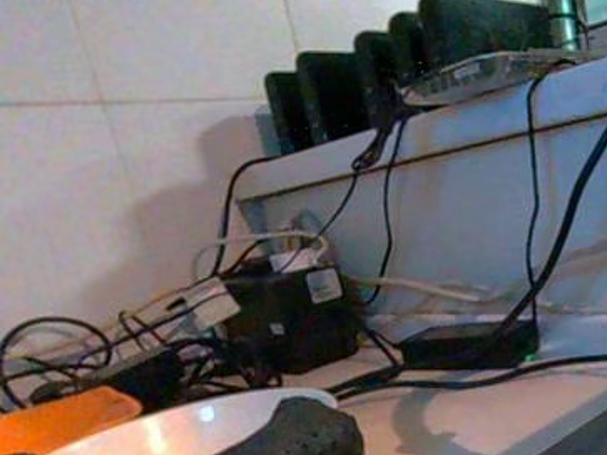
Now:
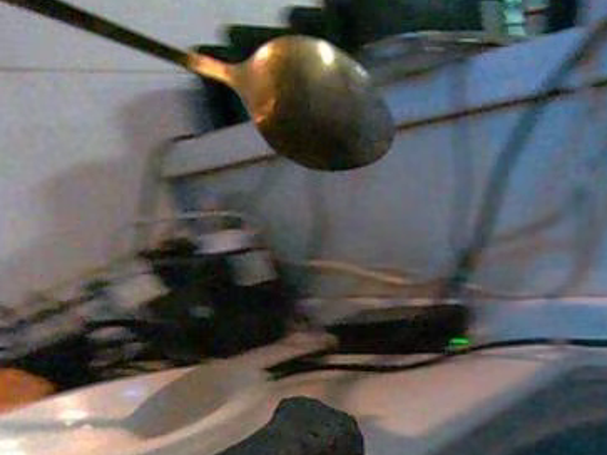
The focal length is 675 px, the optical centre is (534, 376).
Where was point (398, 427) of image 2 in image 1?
[470, 444]
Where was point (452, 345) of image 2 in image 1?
[522, 362]
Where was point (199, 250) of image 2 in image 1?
[272, 269]
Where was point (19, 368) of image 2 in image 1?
[106, 387]
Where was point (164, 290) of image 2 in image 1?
[239, 308]
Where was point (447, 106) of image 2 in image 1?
[520, 123]
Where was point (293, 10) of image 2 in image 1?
[360, 35]
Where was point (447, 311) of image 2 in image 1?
[516, 328]
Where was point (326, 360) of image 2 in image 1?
[396, 377]
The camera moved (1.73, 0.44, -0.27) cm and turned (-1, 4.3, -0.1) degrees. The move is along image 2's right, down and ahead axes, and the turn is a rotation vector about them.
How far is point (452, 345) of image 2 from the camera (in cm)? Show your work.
Match in image 1: (522, 362)
Lens distortion: small
Without the rotation = (522, 362) rotated by (1, -4.3, 0.1) degrees = (471, 350)
Shift in x = 471 - 452 = 19 px
Pixels from centre = 471 - 534 = -63 px
Depth = (focal length * move right - pixels from centre * move ahead) / shift = (675 * 1.73 - (-63) * (-0.27)) / 19 = (1167.75 - 17.01) / 19 = 1150.74 / 19 = 60.6 cm
